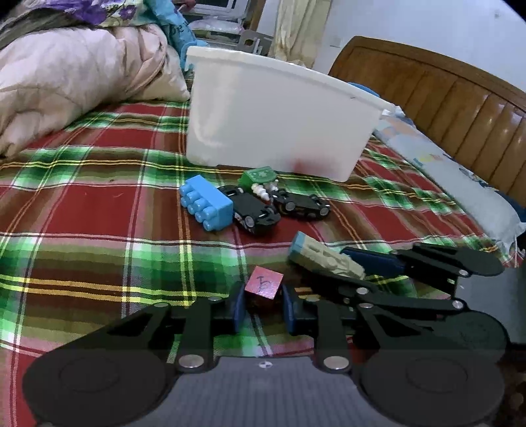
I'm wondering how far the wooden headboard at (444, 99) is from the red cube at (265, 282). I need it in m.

Looks like 1.195 m.

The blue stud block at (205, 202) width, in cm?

roughly 2.9 cm

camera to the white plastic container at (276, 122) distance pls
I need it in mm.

Estimated at 259 mm.

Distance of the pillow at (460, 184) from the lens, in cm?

I'd say 50.8 cm.

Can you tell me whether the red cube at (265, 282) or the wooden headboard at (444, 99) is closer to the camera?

the red cube

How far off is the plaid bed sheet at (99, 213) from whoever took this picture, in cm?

I'd estimate 16.9 cm.

